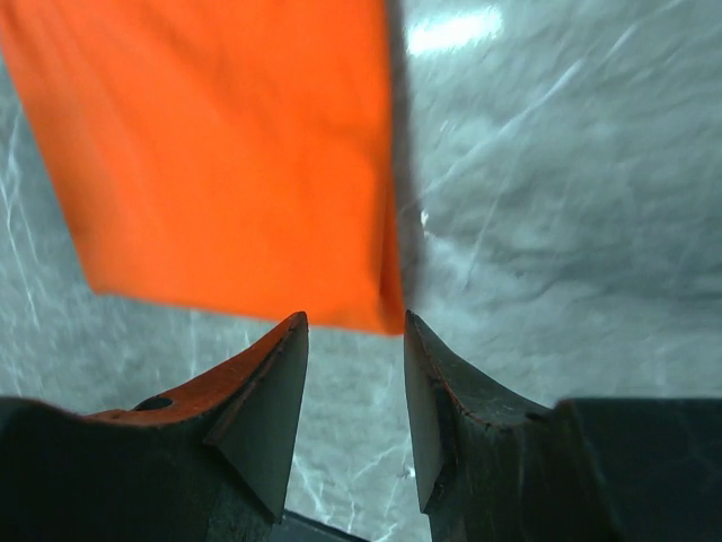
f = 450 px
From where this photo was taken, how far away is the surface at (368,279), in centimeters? Its depth is about 17.9 cm.
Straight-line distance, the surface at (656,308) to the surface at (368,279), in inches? It comes to 4.1 in.
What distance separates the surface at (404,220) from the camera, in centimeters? I'd estimate 18.4 cm.
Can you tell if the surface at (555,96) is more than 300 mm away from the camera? no
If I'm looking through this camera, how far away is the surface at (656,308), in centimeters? It's 15.1 cm away.
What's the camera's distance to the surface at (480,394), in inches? Looks like 3.2 in.
